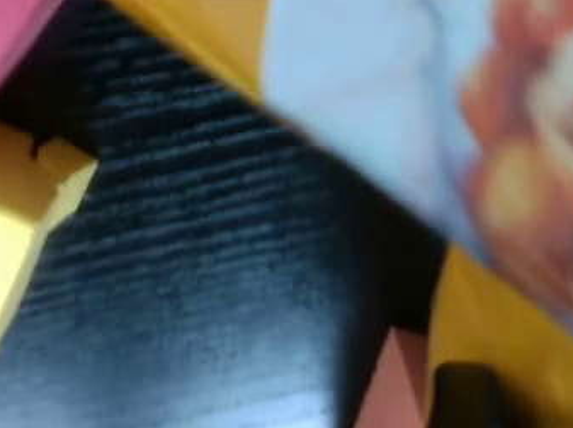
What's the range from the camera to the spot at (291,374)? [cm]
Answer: 19.8 cm.
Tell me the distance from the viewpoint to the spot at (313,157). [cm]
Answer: 18.6 cm.
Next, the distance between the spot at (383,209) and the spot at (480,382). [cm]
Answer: 8.7 cm.
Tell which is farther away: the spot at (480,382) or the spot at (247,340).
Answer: The spot at (247,340).
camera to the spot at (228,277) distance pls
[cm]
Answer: 19.2 cm.
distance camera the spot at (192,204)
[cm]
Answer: 18.9 cm.
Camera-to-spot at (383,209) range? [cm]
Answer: 18.9 cm.
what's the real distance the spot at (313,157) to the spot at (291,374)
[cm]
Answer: 4.3 cm.
